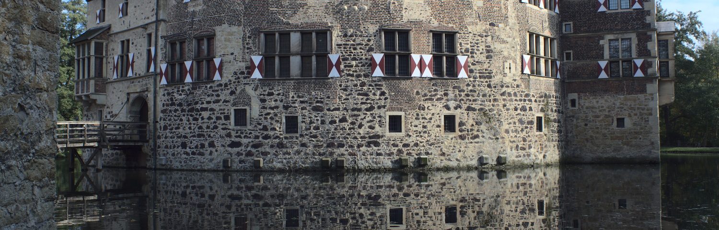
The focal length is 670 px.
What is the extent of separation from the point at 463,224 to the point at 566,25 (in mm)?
17847

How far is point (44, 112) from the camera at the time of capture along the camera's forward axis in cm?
561

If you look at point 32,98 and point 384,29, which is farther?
point 384,29

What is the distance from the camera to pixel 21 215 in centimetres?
540

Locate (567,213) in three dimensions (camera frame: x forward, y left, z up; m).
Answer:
(10.47, -3.25, -1.54)

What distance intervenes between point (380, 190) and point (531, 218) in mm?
4863

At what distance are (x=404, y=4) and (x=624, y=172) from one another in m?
8.43

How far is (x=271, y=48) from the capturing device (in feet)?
68.8

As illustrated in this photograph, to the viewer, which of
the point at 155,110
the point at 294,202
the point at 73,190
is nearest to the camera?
the point at 294,202

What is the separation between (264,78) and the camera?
2075 centimetres

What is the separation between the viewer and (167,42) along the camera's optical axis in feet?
75.1

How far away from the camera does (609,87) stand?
81.5 ft

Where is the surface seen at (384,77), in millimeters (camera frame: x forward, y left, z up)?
(20531, -757, 1155)

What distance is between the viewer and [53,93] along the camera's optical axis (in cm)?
568

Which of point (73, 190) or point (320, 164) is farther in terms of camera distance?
point (320, 164)

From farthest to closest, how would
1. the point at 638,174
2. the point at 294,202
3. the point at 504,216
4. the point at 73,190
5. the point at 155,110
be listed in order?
the point at 155,110
the point at 638,174
the point at 73,190
the point at 294,202
the point at 504,216

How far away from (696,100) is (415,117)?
99.3ft

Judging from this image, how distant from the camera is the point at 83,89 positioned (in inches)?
1077

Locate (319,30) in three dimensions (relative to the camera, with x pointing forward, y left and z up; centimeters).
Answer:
(2062, 122, 261)

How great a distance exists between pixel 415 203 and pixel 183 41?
43.5 ft

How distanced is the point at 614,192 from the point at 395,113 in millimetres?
8104

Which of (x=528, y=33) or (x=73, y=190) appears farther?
(x=528, y=33)

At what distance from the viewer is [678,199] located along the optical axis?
1261 cm
